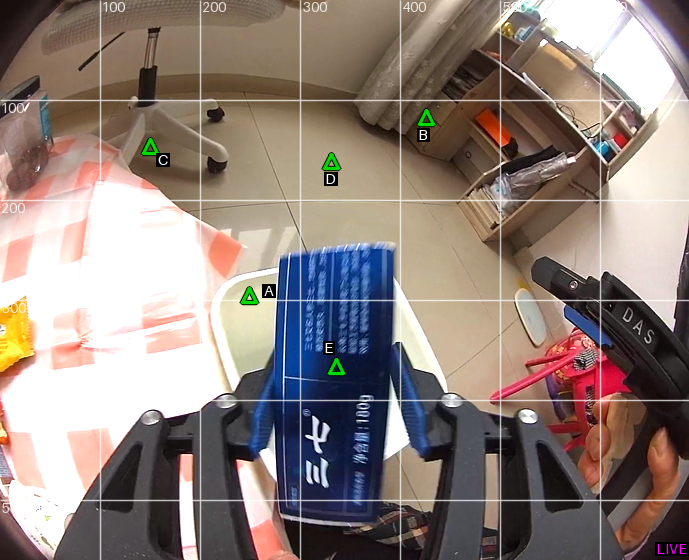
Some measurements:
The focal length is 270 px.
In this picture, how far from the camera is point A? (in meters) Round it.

roughly 0.26 m

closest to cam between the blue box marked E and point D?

the blue box marked E

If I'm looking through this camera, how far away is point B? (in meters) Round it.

roughly 1.15 m

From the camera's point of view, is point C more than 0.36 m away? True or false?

true

